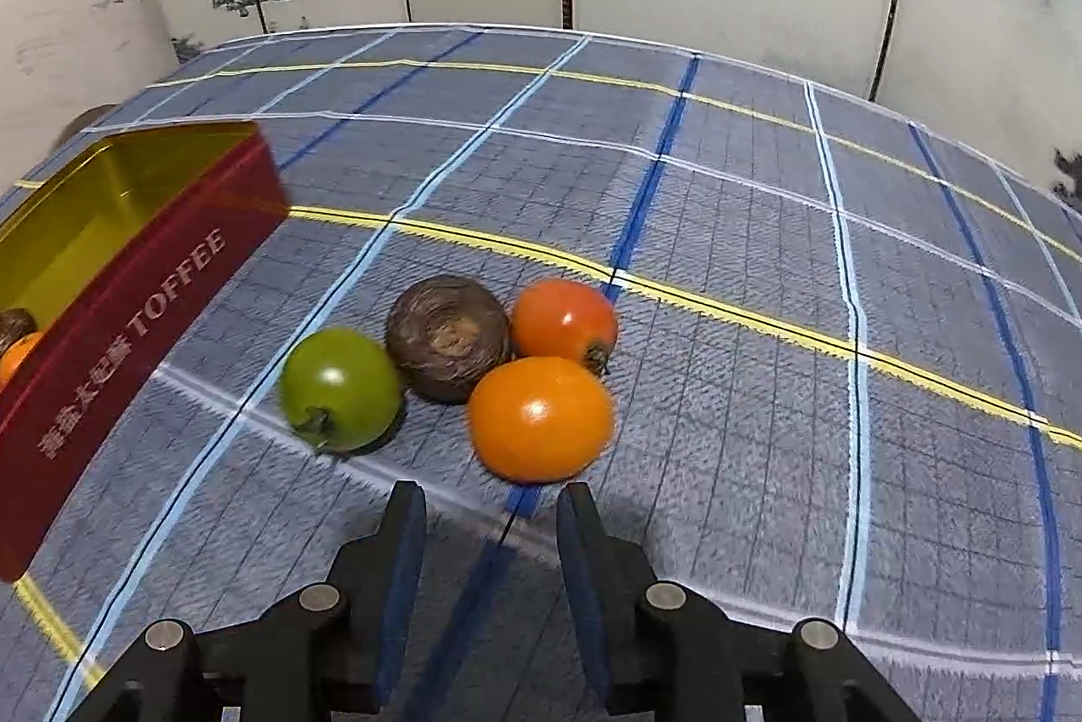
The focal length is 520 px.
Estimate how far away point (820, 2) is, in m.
0.49
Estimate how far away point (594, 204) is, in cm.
23.2
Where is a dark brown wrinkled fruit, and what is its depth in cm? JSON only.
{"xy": [447, 336], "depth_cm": 15.7}
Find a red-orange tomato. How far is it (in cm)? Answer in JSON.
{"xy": [565, 322], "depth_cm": 15.3}
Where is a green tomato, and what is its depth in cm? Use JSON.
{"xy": [339, 387], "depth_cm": 13.8}
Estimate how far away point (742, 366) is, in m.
0.17
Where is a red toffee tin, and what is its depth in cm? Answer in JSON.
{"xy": [93, 373], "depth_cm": 15.8}
